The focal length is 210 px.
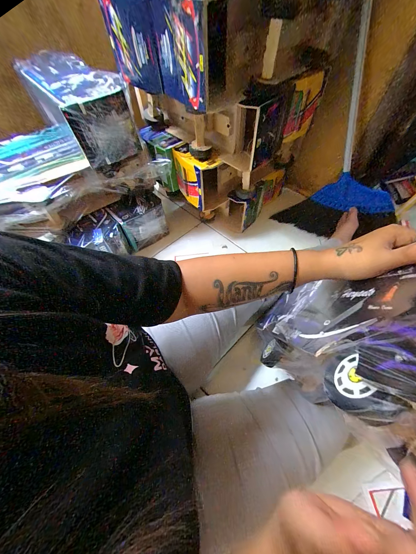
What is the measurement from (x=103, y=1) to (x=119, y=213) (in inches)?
16.83

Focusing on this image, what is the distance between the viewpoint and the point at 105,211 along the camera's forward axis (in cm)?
64.9

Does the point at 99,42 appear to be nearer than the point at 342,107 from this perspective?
Yes

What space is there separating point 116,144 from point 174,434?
619 mm

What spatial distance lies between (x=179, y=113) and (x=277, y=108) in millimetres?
285

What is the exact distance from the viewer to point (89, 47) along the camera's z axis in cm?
55.8

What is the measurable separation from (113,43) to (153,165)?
0.232 m

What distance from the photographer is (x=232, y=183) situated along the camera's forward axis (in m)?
0.655

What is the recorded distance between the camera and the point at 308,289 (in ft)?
1.542

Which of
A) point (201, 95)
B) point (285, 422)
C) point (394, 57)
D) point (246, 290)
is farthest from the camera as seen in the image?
point (394, 57)

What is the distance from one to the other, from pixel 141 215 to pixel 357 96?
68.7 centimetres

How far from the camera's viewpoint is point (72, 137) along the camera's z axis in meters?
0.616

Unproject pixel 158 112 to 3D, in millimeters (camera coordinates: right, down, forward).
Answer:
(-141, -472, 607)

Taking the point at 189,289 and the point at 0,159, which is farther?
the point at 0,159

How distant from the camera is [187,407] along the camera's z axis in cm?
35.1

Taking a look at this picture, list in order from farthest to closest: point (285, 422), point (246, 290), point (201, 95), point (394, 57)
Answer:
point (394, 57)
point (201, 95)
point (285, 422)
point (246, 290)

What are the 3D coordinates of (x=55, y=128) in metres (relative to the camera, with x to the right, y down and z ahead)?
(-0.455, -0.443, 0.633)

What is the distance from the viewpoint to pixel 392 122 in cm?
61.8

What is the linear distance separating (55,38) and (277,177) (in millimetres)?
796

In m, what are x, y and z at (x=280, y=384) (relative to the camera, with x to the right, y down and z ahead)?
(0.146, 0.217, 0.428)

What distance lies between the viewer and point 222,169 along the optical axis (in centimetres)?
62.6

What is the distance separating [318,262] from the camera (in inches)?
10.45

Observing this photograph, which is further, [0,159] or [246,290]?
[0,159]
